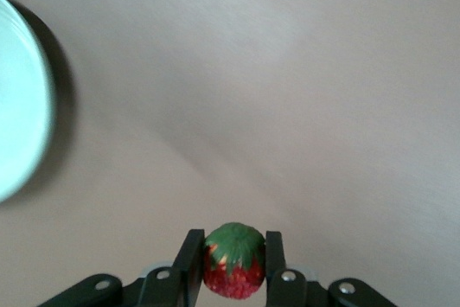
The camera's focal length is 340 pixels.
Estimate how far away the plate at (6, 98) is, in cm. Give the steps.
True size ≈ 15.1 cm
Opposite edges: (14, 9), (14, 192)
Apparent size = 192 - 9 = 183 px
Depth = focal length * true size / apparent size = 340 * 15.1 / 183 = 28.1 cm
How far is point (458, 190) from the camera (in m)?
0.245
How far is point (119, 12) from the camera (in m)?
0.273
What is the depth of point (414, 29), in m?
0.238
